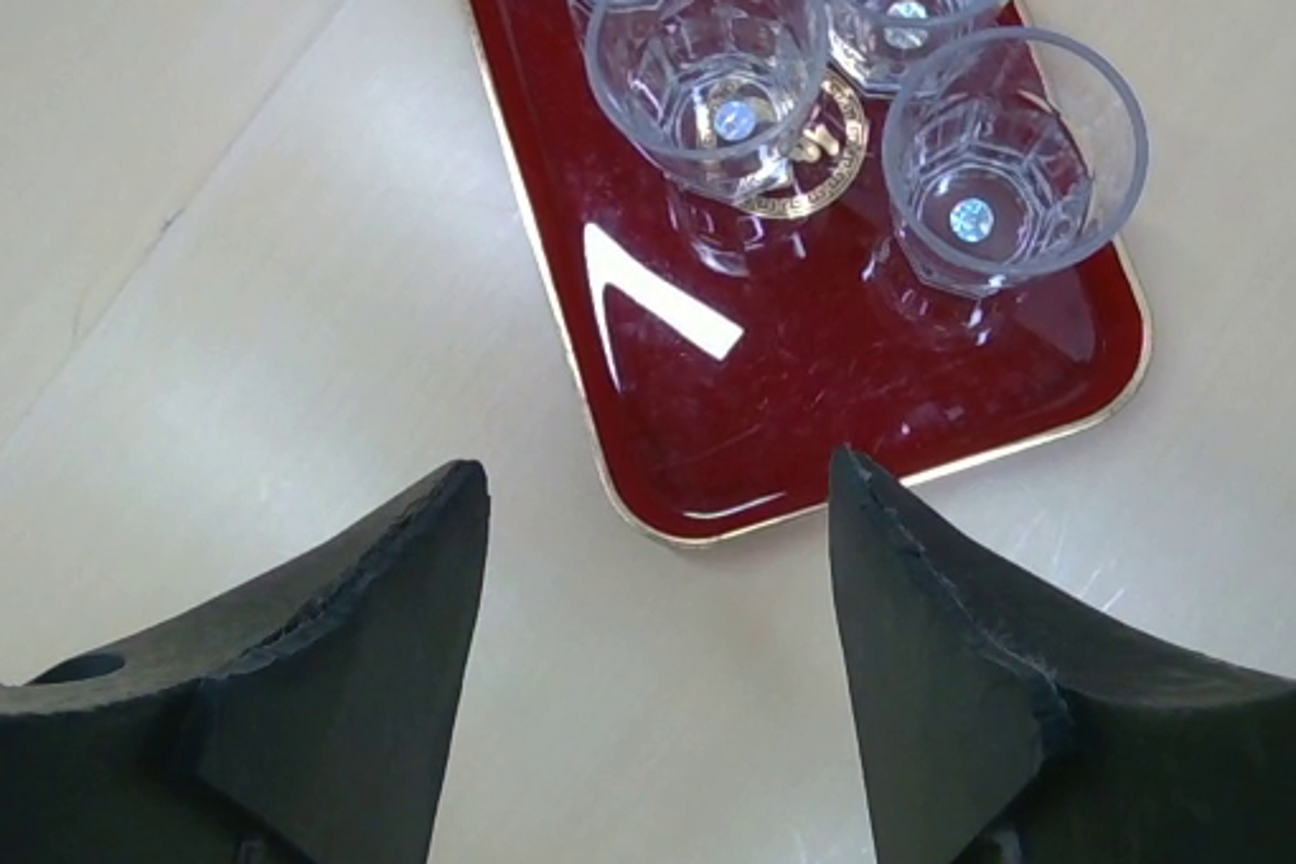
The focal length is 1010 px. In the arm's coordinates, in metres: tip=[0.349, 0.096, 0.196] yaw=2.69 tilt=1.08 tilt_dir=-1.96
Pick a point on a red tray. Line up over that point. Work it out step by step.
Red tray: pixel (745, 344)
Going straight down, the gripper lands at: (739, 520)
Offset right in the image ≈ 0.002 m
Offset up in the image ≈ 0.055 m
Image right, in the arm's axes = (cos(yaw), sin(yaw)) = (cos(2.69), sin(2.69)) = (-0.900, 0.436)
Image up, in the arm's axes = (-sin(yaw), cos(yaw)) = (-0.436, -0.900)
Move = offset right × image right + offset up × image up = 0.002 × (-0.900, 0.436) + 0.055 × (-0.436, -0.900) = (-0.026, -0.049) m
Target = tip + move = (0.349, 0.096) + (-0.026, -0.049) = (0.323, 0.047) m
Distance to move = √((-0.026)² + (-0.049)²) = 0.055 m
Lined up already (within 0.02 m)? 0.055 ≥ 0.02, so no
